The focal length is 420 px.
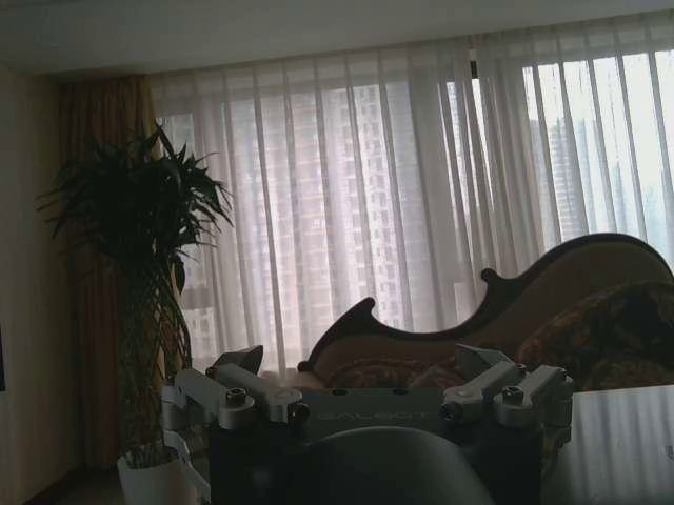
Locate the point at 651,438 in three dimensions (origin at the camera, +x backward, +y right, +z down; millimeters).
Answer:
(-468, 357, 206)

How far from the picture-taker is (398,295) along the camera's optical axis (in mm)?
2412

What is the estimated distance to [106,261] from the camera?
2241 mm

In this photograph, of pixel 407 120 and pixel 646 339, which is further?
pixel 407 120

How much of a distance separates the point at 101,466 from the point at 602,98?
354.4 cm

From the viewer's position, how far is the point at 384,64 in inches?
97.30

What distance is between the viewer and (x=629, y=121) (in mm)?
2416

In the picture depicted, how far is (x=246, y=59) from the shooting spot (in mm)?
2292

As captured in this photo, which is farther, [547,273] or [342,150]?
[342,150]

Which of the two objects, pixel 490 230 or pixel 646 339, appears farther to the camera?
pixel 490 230

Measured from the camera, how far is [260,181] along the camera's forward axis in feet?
8.110

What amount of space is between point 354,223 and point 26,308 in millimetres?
1746

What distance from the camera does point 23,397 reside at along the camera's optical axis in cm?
197.0

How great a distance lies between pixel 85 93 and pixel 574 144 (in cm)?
287.7

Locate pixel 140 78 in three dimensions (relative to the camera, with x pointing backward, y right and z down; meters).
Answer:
(-2.404, -1.153, -1.051)

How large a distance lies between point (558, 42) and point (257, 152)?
1917mm

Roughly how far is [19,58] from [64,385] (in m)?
1.682

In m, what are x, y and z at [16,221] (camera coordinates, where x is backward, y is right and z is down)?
(-2.018, -1.578, -0.179)

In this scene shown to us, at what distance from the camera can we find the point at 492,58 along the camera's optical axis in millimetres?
2471

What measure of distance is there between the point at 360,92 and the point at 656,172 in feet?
5.884

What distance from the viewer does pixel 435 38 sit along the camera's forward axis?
228.8cm
